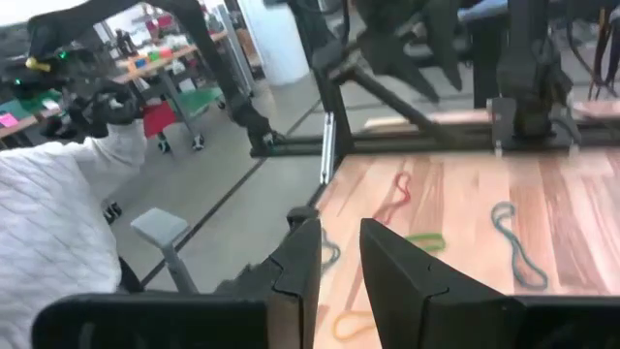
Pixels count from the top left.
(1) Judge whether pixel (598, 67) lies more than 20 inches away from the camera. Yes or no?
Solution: Yes
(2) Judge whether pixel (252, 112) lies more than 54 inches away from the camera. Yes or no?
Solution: No
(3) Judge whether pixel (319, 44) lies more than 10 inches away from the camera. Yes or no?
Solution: Yes
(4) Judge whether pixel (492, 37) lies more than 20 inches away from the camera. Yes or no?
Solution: Yes
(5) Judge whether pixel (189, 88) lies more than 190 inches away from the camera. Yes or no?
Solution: No
